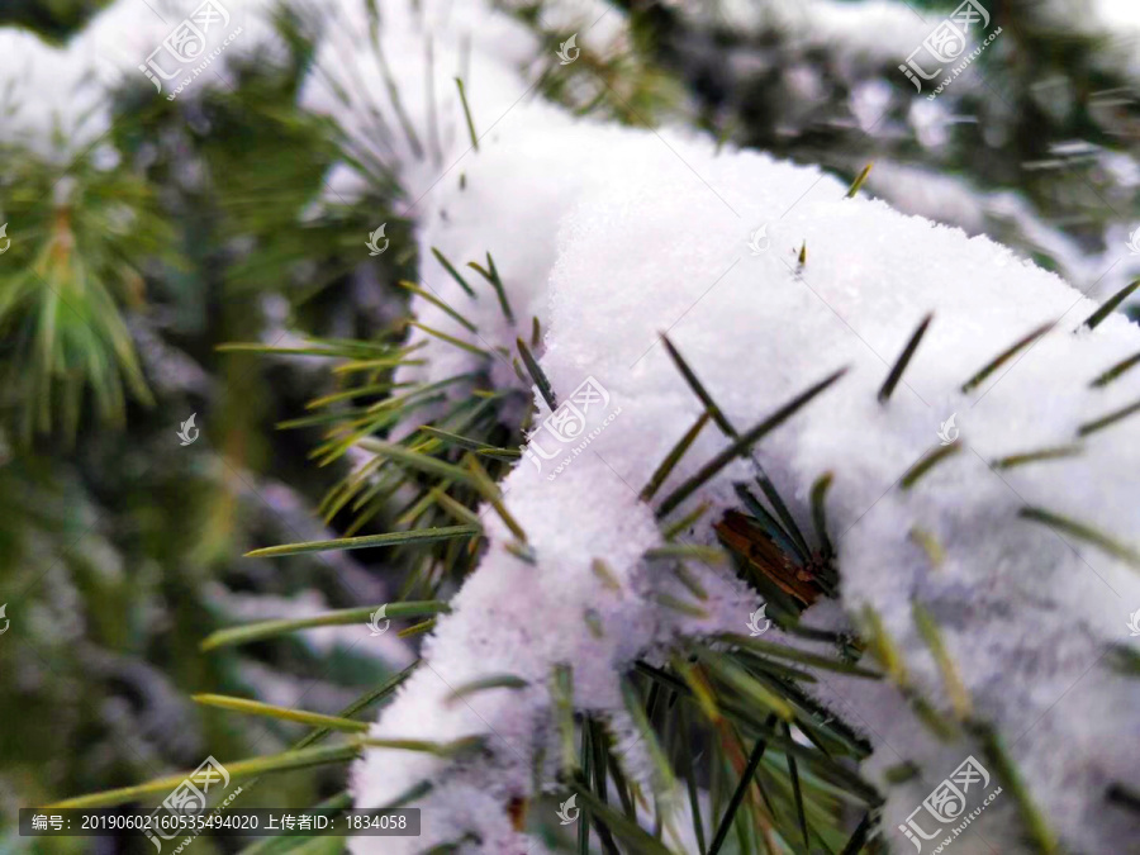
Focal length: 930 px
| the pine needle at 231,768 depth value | 6.8 centimeters |
